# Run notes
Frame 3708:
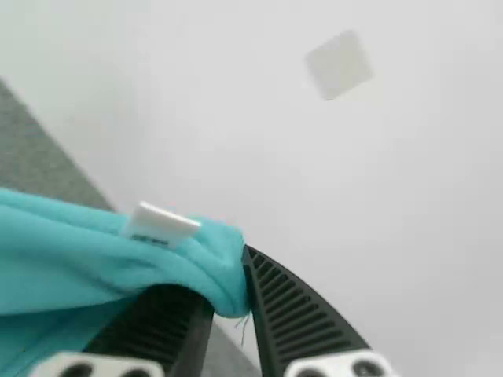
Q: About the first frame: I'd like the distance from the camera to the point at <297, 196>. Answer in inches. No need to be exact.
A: 19 inches
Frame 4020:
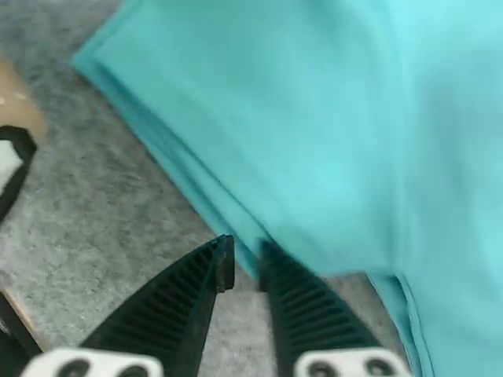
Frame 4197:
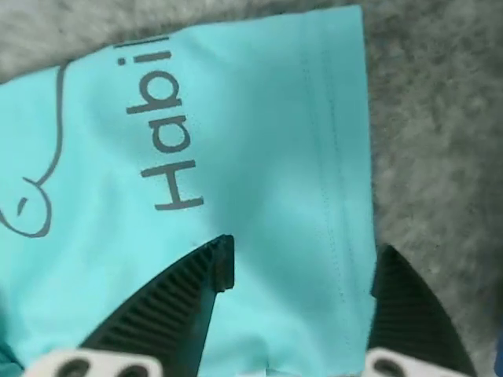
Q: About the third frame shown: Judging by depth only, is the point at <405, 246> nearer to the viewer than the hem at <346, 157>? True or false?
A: False
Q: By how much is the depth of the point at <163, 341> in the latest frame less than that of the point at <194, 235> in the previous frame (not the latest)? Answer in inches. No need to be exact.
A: 3 inches
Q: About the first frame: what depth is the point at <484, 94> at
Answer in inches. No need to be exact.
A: 16 inches
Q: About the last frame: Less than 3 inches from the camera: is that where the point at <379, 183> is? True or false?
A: False
